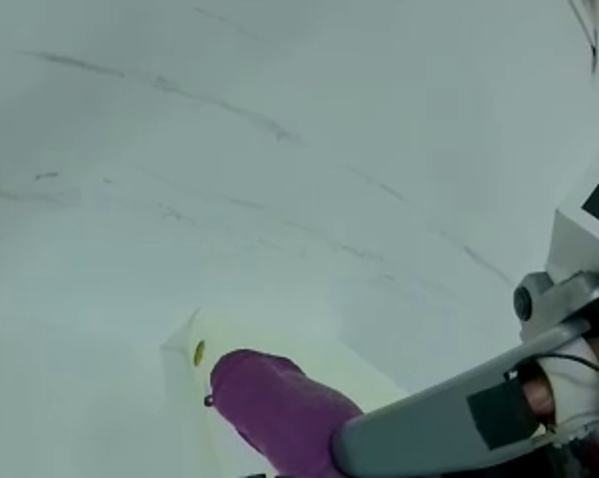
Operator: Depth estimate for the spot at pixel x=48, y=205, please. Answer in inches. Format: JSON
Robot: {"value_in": 11.2}
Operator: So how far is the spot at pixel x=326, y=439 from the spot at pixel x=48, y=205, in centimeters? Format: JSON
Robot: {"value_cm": 36.8}
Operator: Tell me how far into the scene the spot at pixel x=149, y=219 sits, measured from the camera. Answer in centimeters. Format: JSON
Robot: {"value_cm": 33.9}
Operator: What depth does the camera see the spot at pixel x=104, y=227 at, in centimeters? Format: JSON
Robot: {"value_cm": 31.5}
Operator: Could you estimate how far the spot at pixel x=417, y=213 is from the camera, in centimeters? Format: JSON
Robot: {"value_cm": 53.1}
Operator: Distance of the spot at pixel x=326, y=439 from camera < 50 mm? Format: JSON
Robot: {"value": false}
